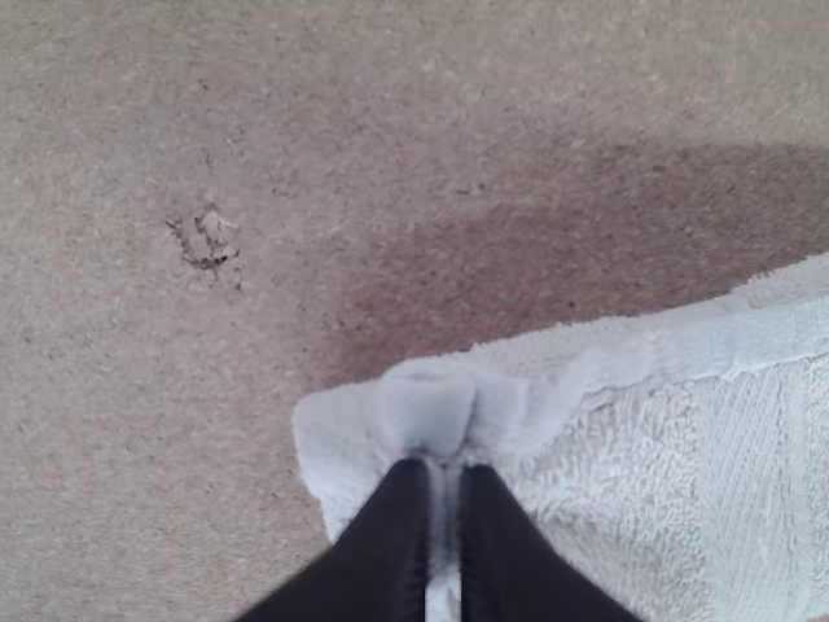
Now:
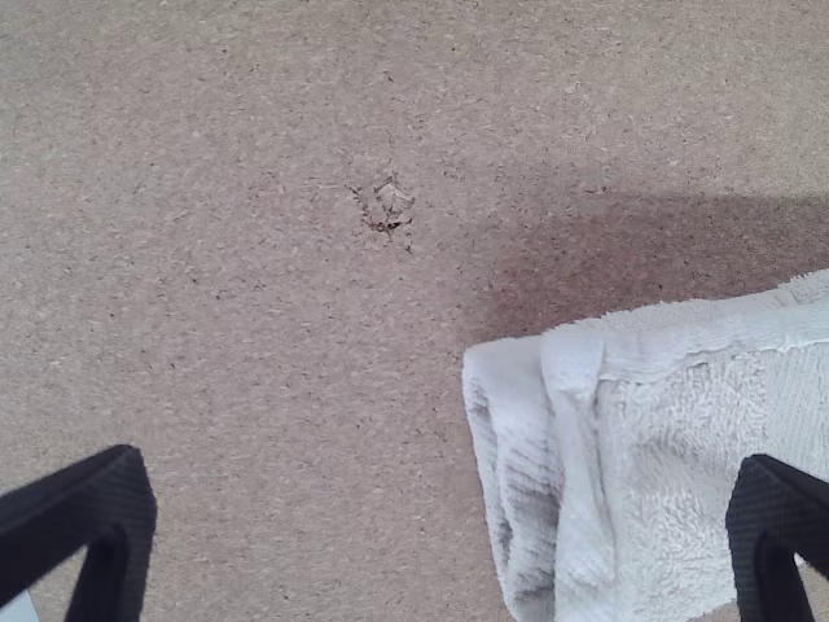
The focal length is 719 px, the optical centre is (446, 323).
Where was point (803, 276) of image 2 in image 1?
[767, 275]
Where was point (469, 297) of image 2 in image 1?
[316, 338]
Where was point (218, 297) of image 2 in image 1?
[50, 356]
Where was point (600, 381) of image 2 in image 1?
moved
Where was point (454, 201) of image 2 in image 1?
[287, 224]
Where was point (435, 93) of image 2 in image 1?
[258, 96]
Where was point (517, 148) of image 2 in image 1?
[362, 149]
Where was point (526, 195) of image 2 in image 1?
[376, 206]
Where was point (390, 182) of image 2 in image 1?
[213, 209]
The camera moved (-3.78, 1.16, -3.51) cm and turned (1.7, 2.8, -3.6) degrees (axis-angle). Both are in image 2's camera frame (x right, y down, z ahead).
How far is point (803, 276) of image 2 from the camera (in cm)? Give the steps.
Same point in image 1: (767, 275)
Lens distortion: too large to triangulate
Estimated depth ≈ 18.1 cm
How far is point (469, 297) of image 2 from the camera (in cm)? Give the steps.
Same point in image 1: (316, 338)
Lens distortion: small
Without the rotation = (316, 338) rotated by (-1.7, -2.8, 3.6) degrees = (278, 350)
Shift in x = 278 − 469 = -191 px
Pixels from centre = 278 − 446 = -168 px
Depth = (focal length × move right − pixels from centre × move ahead) / shift = (719 × (-3.78) − (-168) × (-3.51)) / (-191) = (-2717.82 − 589.68) / (-191) = -3307.5 / (-191) = 17.3 cm
